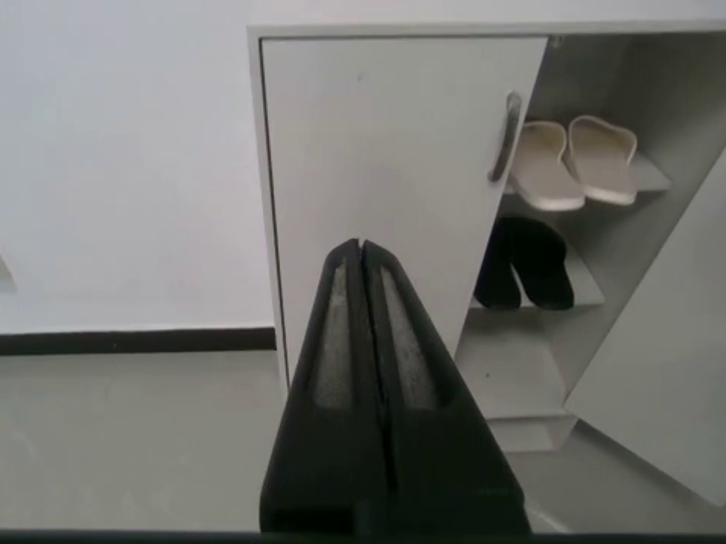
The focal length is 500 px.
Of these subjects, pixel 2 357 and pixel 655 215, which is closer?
pixel 655 215

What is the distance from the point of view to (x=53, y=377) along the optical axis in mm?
959

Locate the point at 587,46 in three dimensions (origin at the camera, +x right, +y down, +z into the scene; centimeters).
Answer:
(29.8, -30.4, 69.6)

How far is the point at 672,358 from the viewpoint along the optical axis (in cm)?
68.3

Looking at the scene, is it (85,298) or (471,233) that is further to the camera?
(85,298)

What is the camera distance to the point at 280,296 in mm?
571

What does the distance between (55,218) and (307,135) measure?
0.576 m

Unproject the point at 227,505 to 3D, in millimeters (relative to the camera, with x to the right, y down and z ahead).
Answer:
(-232, 398, 824)

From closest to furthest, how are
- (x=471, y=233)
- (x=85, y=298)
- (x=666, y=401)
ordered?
(x=471, y=233) → (x=666, y=401) → (x=85, y=298)

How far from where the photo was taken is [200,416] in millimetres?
930

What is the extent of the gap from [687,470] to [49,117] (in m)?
1.054

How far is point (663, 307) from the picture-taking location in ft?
2.143

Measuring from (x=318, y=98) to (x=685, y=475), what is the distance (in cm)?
75.7

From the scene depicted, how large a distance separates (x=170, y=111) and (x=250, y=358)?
532 mm

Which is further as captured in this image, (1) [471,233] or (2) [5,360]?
(2) [5,360]

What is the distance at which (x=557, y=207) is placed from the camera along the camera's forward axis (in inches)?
21.88

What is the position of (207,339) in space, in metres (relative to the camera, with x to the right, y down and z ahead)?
(-0.323, 0.138, 1.003)

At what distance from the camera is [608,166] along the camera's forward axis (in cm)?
61.3

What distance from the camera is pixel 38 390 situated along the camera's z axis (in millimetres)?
937

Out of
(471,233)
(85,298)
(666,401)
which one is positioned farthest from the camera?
(85,298)

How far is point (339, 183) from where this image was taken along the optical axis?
18.95 inches

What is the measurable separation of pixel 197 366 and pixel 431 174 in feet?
2.347

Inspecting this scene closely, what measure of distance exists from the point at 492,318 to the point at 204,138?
24.21 inches
